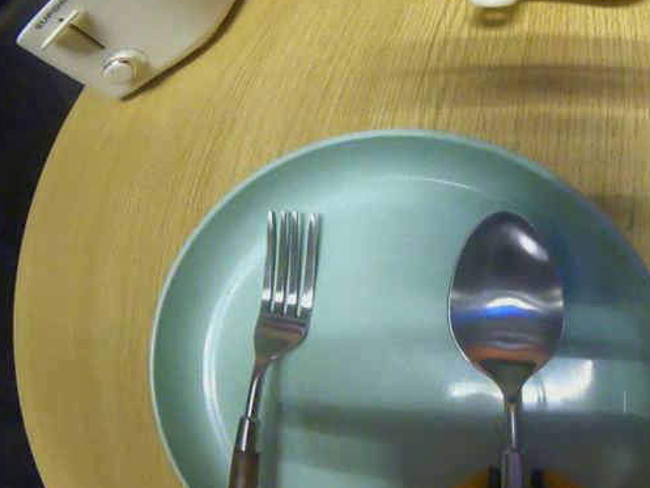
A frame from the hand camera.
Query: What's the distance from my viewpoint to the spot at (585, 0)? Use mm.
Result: 171 mm
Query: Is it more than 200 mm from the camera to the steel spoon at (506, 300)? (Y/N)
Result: N
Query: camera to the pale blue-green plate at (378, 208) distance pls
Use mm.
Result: 169 mm
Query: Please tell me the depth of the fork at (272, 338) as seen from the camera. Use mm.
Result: 176 mm
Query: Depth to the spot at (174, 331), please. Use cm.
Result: 18.2 cm
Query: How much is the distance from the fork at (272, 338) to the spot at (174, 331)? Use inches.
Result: 1.9 in
